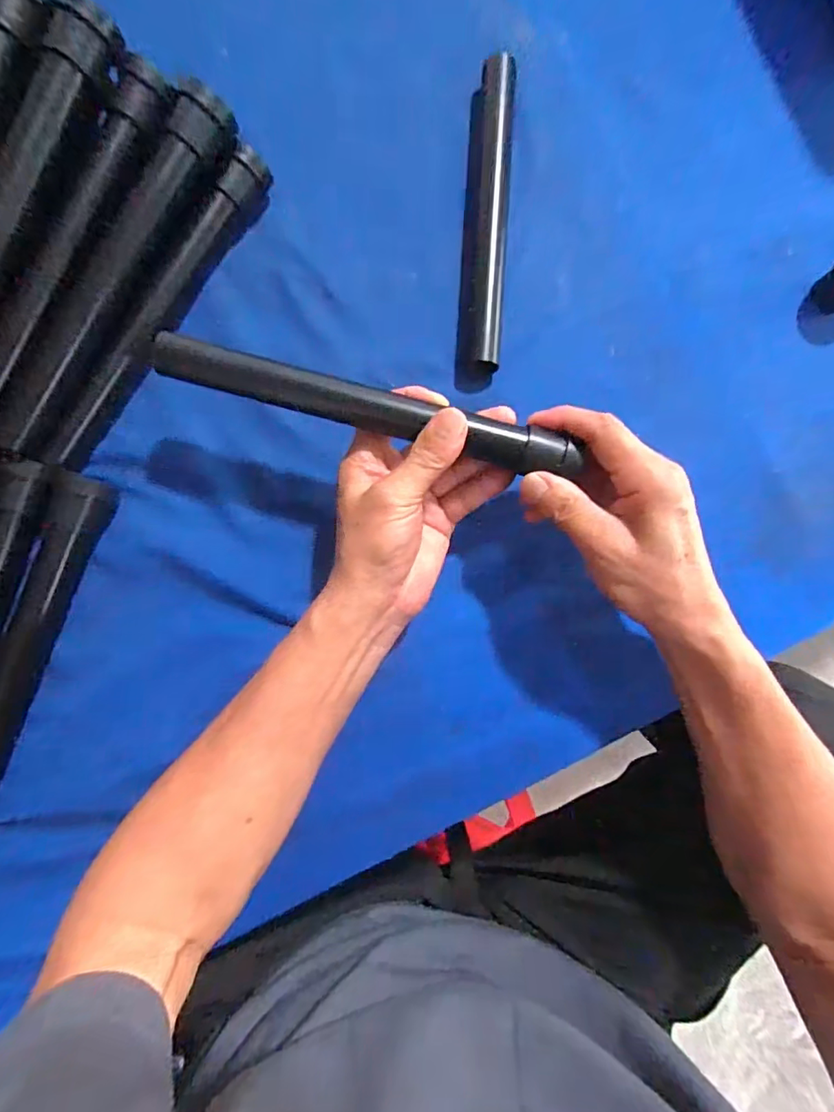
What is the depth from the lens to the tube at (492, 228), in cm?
36.8
